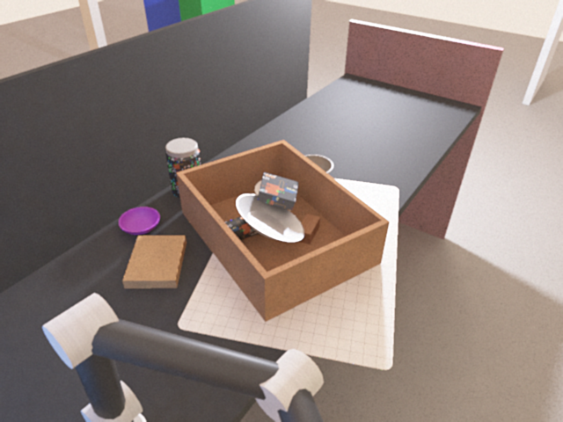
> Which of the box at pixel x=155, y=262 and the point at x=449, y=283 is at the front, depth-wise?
the box at pixel x=155, y=262
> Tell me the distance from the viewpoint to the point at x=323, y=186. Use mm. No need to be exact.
1074 millimeters
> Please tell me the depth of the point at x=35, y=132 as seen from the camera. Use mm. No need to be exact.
1064 millimeters
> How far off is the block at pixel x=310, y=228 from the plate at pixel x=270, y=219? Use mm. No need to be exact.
94 millimeters
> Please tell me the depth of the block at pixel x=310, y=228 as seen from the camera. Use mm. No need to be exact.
1036 millimeters
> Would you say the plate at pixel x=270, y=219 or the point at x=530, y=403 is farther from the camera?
the point at x=530, y=403
